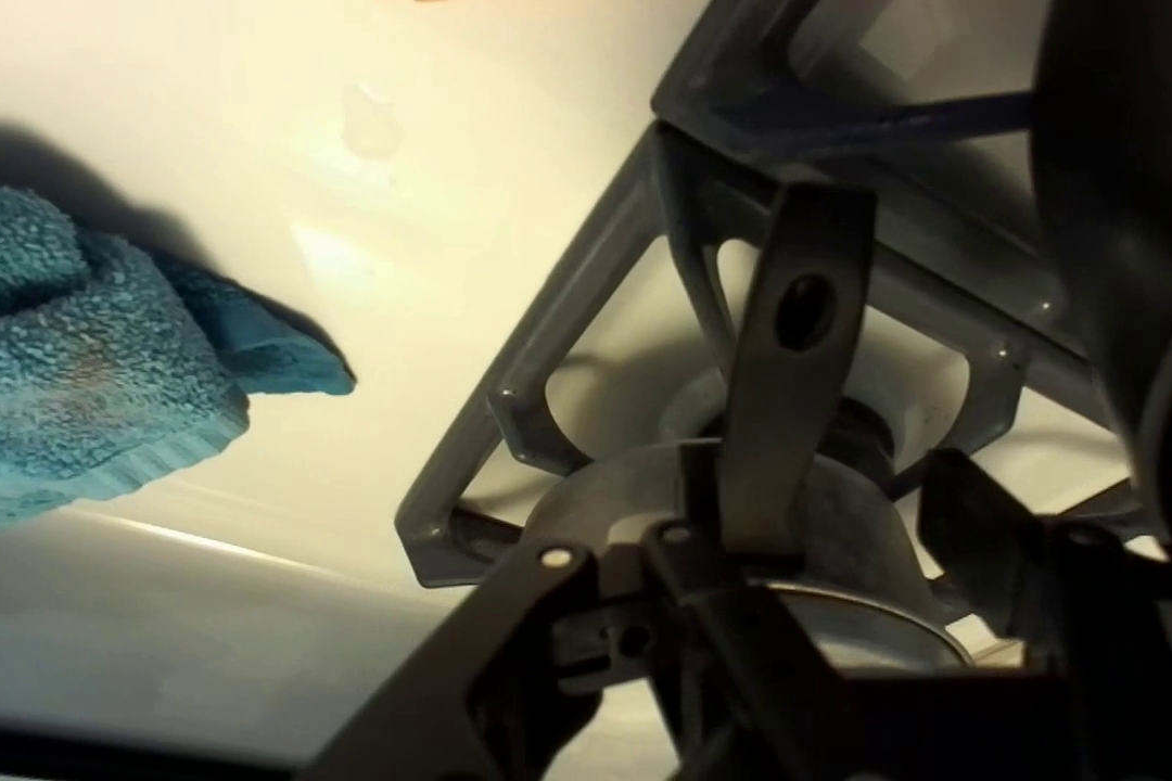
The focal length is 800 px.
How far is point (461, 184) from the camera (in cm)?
20.8
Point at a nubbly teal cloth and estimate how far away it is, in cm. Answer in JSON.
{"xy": [100, 370], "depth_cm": 19.5}
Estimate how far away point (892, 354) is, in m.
0.278
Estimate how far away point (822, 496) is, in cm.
22.5
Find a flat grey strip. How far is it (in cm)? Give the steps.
Position in the image: (792, 381)
Edge pixels: (735, 358), (844, 383)
Apparent span = sqrt((844 - 735)**2 + (383 - 358)**2) = 112 px
Actual span ~ 2.2 cm
Depth = focal length * actual span / apparent span = 800 * 2.2 / 112 = 15.7 cm
